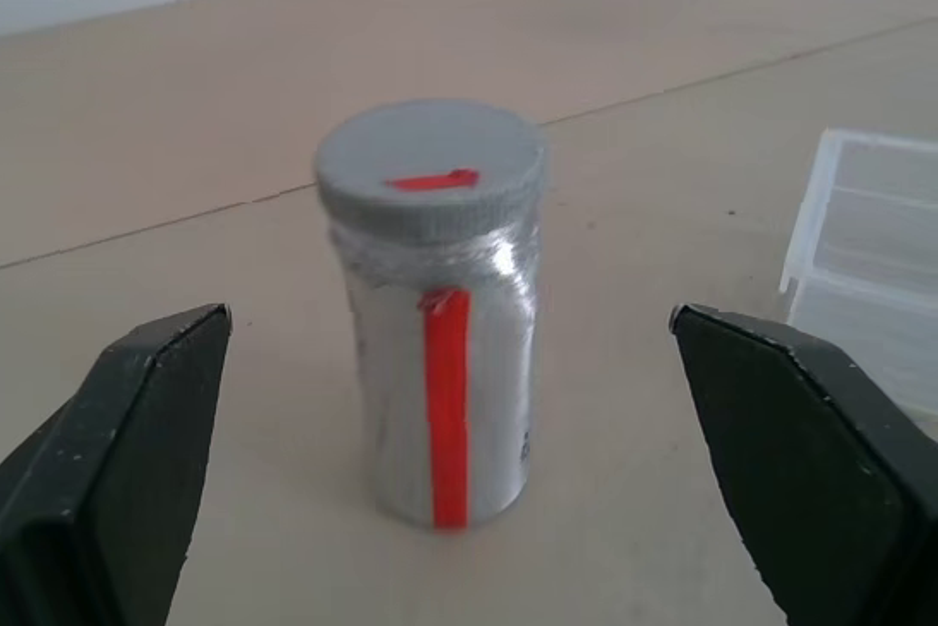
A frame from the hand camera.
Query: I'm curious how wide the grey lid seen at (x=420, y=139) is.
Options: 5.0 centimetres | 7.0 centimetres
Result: 5.0 centimetres
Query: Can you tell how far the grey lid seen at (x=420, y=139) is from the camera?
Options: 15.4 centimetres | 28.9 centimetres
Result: 15.4 centimetres
